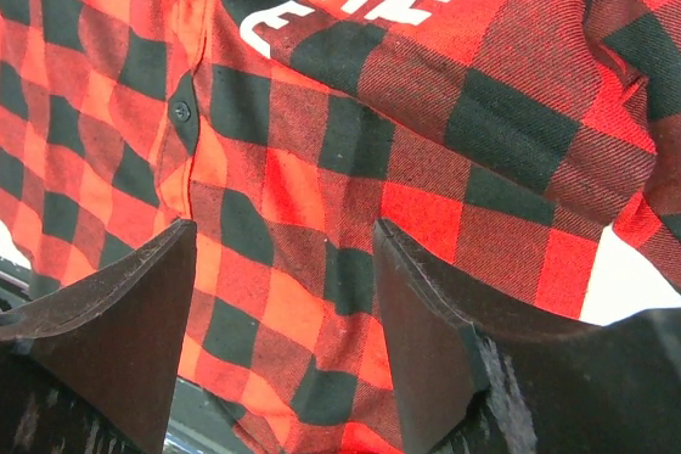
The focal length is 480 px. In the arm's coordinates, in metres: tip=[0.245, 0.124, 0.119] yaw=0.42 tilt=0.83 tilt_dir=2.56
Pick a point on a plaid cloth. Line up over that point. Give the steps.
Plaid cloth: pixel (279, 59)
Spot straight below the gripper: (397, 168)
Offset right in the picture ≈ -0.048 m
Offset up in the picture ≈ 0.053 m
Picture right, in the arm's axes = (cos(yaw), sin(yaw)) = (cos(0.42), sin(0.42)) = (0.913, 0.408)
Picture up, in the arm's axes = (-sin(yaw), cos(yaw)) = (-0.408, 0.913)
Move = offset right × picture right + offset up × picture up = -0.048 × (0.913, 0.408) + 0.053 × (-0.408, 0.913) = (-0.065, 0.029) m
Target = tip + move = (0.245, 0.124) + (-0.065, 0.029) = (0.180, 0.153) m
Distance to move = √((-0.065)² + 0.029²) = 0.071 m
Lined up to begin with (within 0.02 m)? 0.071 ≥ 0.02, so no
